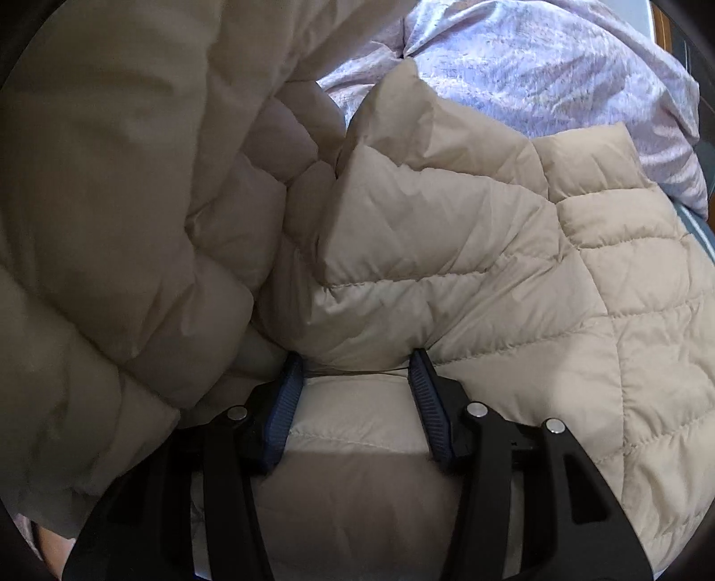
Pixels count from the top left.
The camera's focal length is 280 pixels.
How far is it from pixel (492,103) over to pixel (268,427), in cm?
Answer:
37.0 centimeters
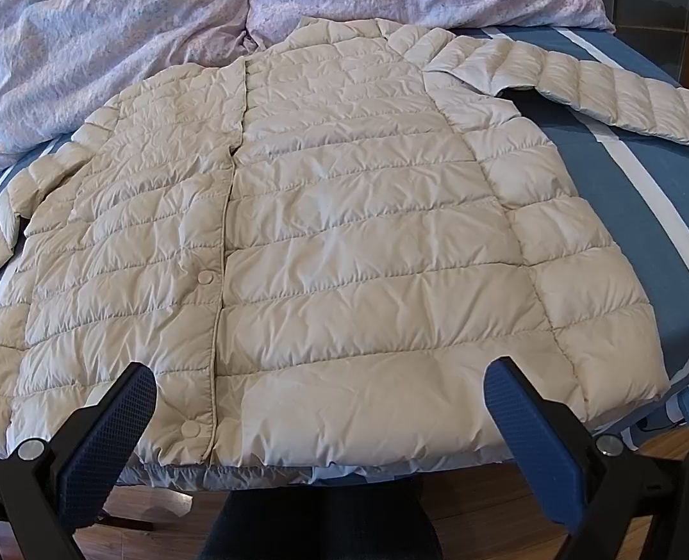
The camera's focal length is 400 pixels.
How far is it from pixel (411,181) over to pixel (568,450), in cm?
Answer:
23.5 centimeters
